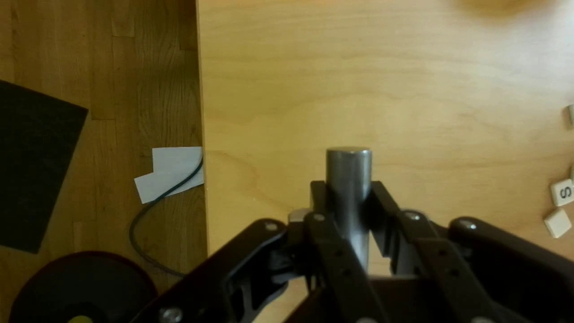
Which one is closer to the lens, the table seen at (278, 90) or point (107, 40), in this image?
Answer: the table seen at (278, 90)
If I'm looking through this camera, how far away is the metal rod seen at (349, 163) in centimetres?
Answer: 15.3cm
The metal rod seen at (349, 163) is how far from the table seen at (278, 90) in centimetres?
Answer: 9.3cm
